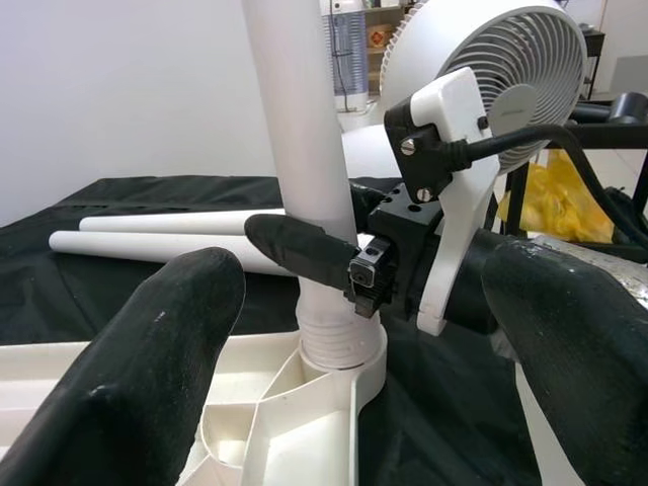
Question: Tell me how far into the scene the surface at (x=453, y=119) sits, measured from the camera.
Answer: 15.6 centimetres

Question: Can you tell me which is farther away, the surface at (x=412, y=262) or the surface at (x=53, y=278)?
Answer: the surface at (x=53, y=278)

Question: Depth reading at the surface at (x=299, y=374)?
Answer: 26.2 centimetres

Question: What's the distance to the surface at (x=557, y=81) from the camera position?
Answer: 44.1 centimetres

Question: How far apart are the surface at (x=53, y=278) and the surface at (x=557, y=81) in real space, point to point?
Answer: 57.7 centimetres

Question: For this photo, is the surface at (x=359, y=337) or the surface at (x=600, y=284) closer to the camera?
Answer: the surface at (x=600, y=284)

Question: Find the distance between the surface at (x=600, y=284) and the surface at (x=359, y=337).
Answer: 18.3 centimetres

